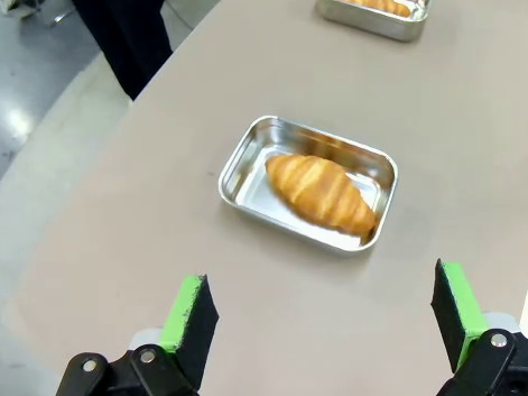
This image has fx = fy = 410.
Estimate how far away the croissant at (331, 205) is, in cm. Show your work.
Physical span ≈ 12.3 cm
Edges: (289, 155), (356, 235)
Apparent span = √((356 - 289)² + (235 - 155)²) = 104 px
Depth = focal length × physical span / apparent span = 410 × 12.3 / 104 = 48.5 cm
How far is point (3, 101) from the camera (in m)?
1.674
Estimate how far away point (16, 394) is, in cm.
103.1
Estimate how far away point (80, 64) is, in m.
1.793
